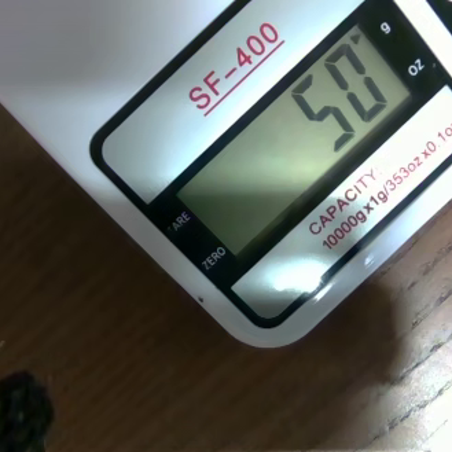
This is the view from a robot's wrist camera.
Vertical offset of the display at 290,150 w.r.t. gripper axis, gripper frame. Answer in millimeters.
Answer:
49mm up.
Vertical offset of the scale at 272,128 w.r.t. gripper axis, gripper frame. Answer in millimeters.
Answer:
53mm up.
How far forward must the end effector still travel before its fingertips draw even with the scale at 272,128, in millimeters?
Answer:
25mm.
